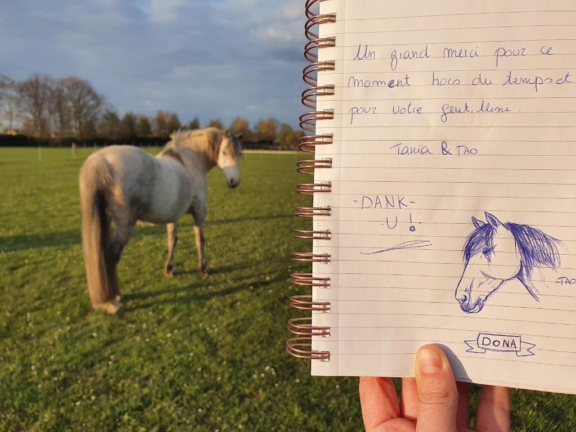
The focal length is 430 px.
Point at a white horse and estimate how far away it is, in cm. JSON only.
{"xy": [147, 200], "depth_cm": 354.4}
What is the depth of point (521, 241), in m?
1.342
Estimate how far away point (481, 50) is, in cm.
133.4
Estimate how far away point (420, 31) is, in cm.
134.1
